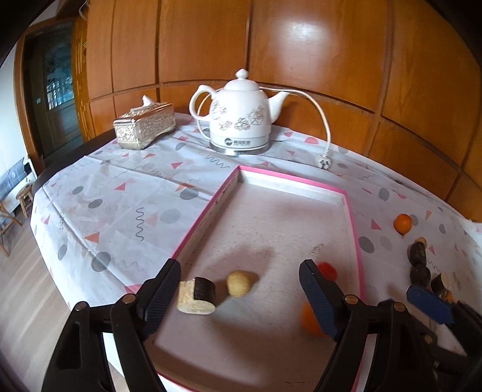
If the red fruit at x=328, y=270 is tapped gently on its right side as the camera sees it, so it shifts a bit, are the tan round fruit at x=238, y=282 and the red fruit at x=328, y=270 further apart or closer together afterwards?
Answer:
closer together
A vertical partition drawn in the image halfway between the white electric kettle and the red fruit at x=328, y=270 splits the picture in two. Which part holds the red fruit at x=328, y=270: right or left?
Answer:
right
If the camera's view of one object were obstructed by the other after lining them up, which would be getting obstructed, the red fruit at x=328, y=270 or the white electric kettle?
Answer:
the white electric kettle
